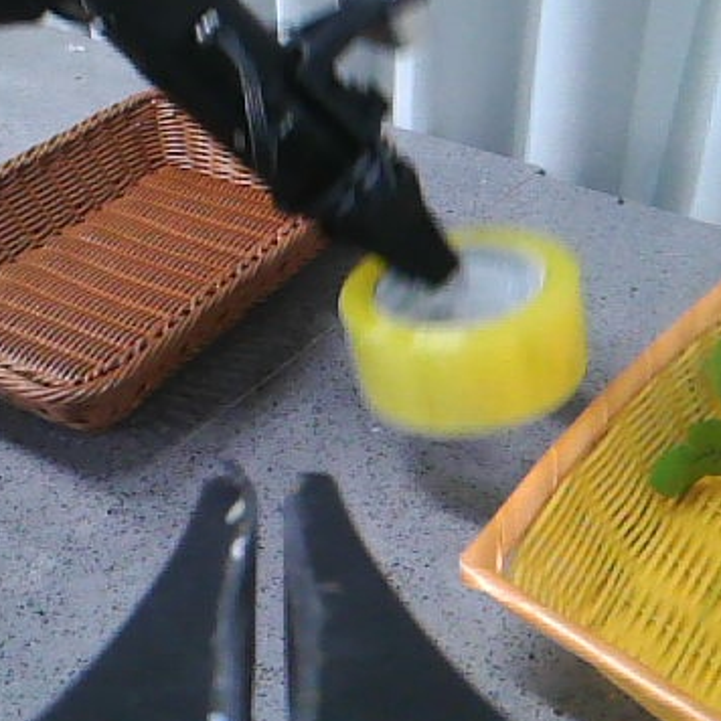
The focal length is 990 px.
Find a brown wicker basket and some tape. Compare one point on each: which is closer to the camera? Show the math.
Brown wicker basket: pixel (69, 276), depth ≈ 68.1 cm
Tape: pixel (491, 369), depth ≈ 43.7 cm
Depths: 43.7 < 68.1
Closer to the camera: tape
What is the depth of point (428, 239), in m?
0.473
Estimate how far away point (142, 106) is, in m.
0.786
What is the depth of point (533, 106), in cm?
79.6
